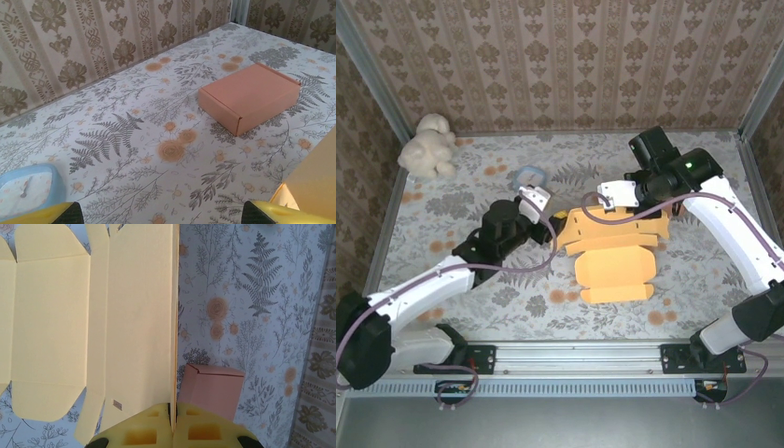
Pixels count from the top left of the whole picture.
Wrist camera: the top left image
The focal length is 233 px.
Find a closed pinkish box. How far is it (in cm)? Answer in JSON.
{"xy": [248, 97], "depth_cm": 39.5}
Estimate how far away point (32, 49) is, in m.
0.455
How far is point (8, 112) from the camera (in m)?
0.489
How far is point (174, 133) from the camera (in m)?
0.409
